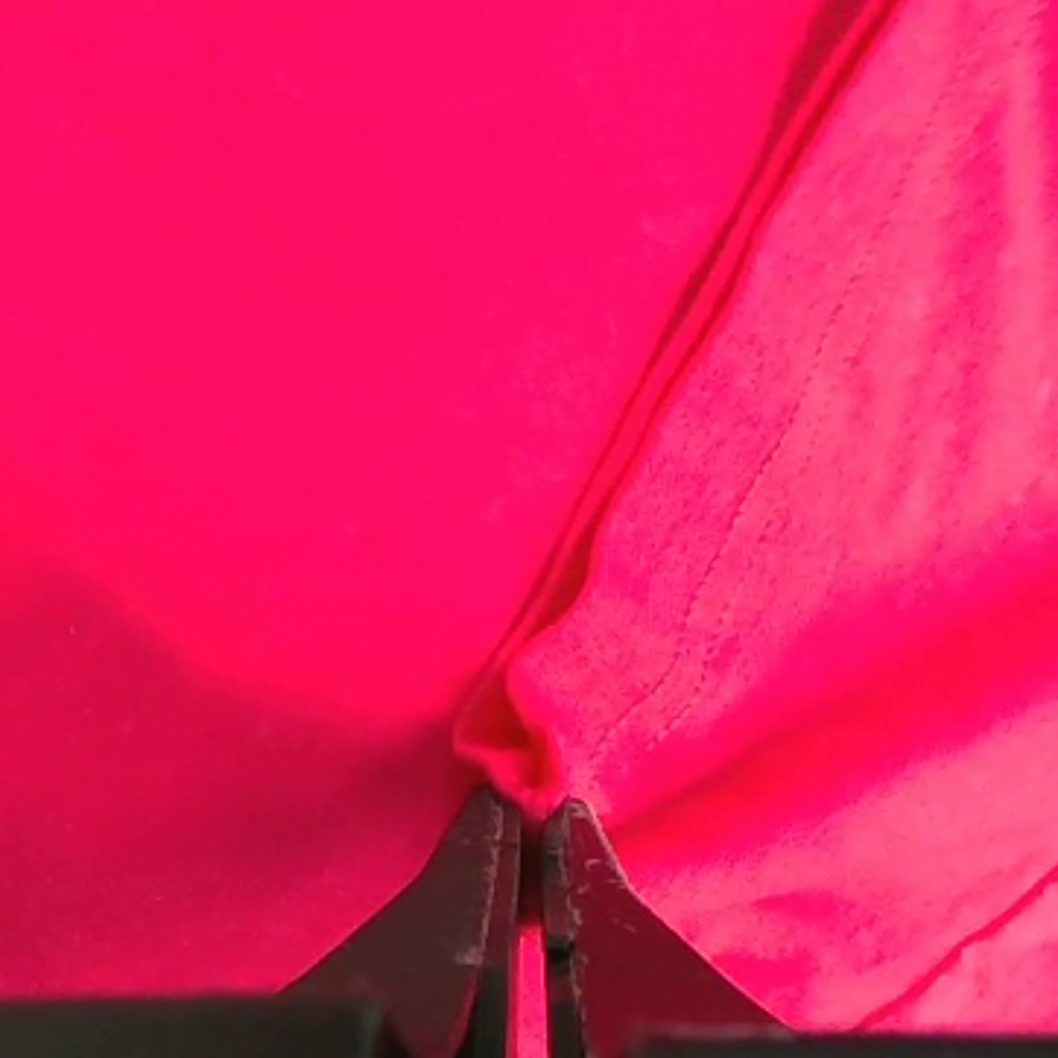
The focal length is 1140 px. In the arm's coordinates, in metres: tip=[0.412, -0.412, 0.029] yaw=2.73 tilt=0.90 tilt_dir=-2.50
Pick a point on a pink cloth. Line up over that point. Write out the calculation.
Pink cloth: pixel (206, 422)
Going straight down, the gripper lands at: (498, 814)
Error right in the picture ≈ -0.039 m
Error up in the picture ≈ 0.050 m
Picture right, in the arm's axes = (cos(yaw), sin(yaw)) = (cos(2.73), sin(2.73)) = (-0.916, 0.400)
Picture up, in the arm's axes = (-sin(yaw), cos(yaw)) = (-0.400, -0.916)
Move = error right × picture right + error up × picture up = -0.039 × (-0.916, 0.400) + 0.050 × (-0.400, -0.916) = (0.016, -0.061) m
Target = tip + move = (0.412, -0.412) + (0.016, -0.061) = (0.428, -0.473) m
Distance to move = √(0.016² + (-0.061)²) = 0.063 m
Lined up to begin with (within 0.02 m)? 0.063 ≥ 0.02, so no
